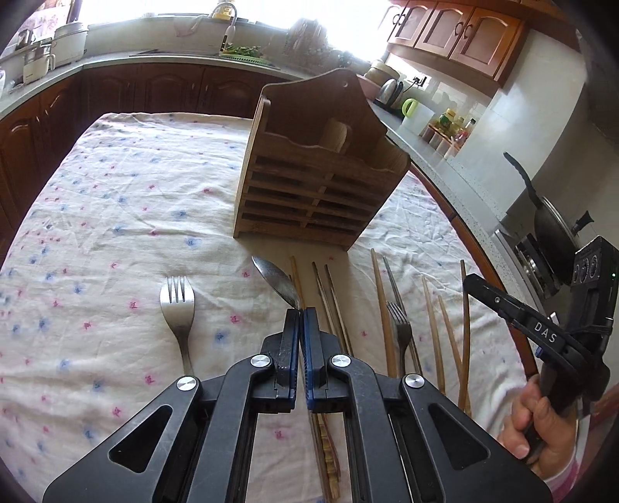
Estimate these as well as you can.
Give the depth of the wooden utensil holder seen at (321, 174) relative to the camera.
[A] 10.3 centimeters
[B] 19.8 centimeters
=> B
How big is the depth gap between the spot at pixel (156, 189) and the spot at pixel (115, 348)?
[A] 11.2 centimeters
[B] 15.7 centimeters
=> A
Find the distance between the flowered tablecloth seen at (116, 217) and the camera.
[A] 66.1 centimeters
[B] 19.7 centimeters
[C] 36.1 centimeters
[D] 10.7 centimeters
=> B
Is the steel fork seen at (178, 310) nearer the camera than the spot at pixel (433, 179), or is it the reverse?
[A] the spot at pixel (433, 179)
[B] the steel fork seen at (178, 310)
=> B
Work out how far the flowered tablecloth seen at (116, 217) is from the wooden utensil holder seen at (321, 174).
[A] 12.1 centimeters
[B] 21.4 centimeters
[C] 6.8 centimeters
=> B
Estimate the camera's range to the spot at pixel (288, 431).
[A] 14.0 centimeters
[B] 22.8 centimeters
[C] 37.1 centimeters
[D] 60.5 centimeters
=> A
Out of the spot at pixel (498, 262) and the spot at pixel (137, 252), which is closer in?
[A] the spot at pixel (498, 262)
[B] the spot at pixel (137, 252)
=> B
